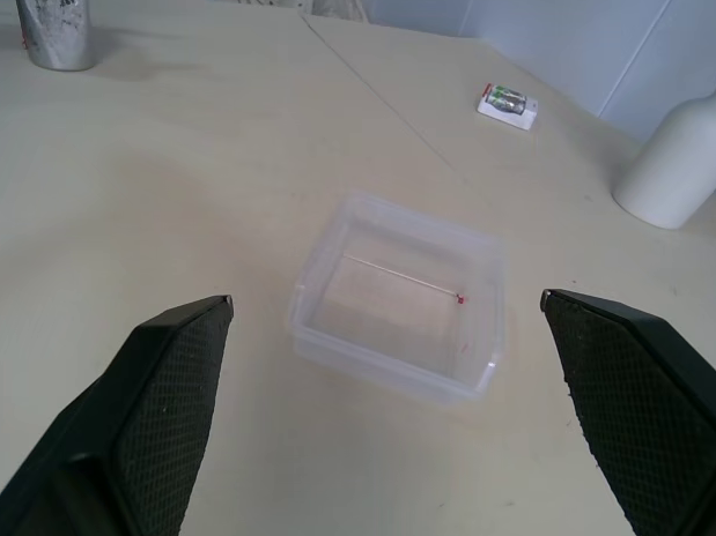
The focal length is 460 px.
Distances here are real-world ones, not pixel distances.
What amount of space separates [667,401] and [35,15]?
1.579 feet

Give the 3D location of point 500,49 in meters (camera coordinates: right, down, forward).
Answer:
(0.269, -0.414, 0.859)

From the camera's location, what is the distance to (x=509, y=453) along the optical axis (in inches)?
8.44

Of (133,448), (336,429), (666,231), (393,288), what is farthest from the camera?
(666,231)

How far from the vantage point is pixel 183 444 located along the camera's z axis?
7.4 cm

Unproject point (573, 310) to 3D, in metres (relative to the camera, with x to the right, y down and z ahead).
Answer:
(0.043, 0.008, 0.092)

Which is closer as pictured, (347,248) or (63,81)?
(347,248)

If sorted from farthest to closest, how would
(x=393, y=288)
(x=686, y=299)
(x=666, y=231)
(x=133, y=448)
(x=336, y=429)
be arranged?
(x=666, y=231), (x=686, y=299), (x=393, y=288), (x=336, y=429), (x=133, y=448)

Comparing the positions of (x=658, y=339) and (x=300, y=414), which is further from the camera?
(x=300, y=414)

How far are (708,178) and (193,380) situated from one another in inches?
19.97

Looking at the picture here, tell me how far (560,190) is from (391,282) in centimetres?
26.5

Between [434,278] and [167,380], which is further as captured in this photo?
[434,278]

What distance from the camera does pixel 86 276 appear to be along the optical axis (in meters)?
0.234

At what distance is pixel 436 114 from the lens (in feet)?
1.756

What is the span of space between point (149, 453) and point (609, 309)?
0.257 ft

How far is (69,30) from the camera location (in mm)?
378

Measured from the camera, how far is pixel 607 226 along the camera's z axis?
0.424 metres

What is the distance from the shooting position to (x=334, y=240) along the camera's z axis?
30.1 centimetres

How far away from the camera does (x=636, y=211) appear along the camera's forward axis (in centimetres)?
45.8

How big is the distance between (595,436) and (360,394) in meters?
0.147

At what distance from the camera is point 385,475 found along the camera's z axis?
7.59 inches

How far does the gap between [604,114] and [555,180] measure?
323mm

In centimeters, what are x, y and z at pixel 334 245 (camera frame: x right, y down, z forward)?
(-1.5, -1.5, 29.9)
